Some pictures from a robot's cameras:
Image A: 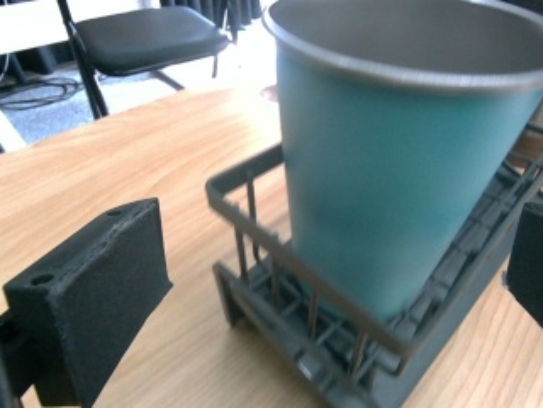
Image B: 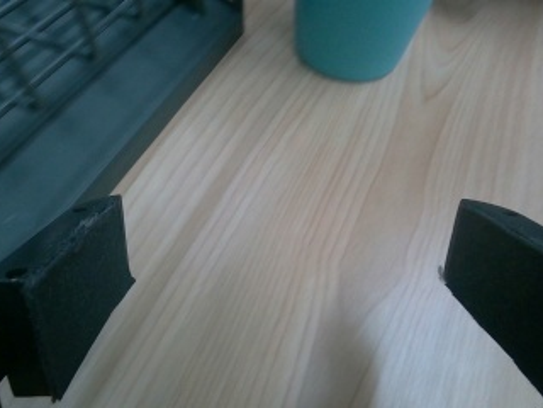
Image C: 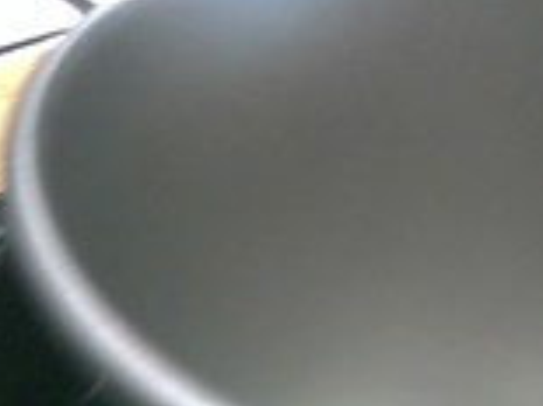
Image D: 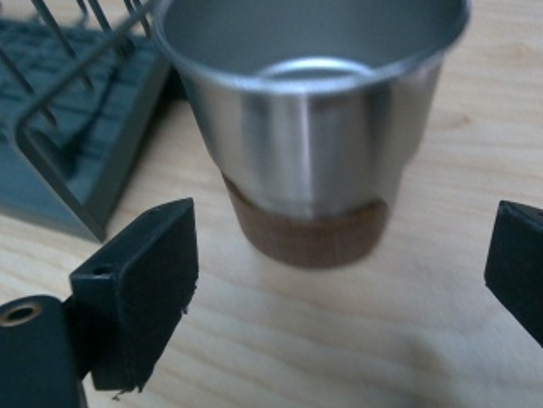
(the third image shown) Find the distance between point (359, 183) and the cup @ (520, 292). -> 0.028 meters or so.
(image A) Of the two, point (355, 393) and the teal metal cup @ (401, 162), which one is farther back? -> I'd go with point (355, 393).
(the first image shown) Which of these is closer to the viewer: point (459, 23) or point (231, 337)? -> I'd say point (459, 23).
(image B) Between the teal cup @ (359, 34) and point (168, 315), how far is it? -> Somewhere around 0.144 meters.
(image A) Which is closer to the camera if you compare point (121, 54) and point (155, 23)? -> Point (121, 54) is in front.
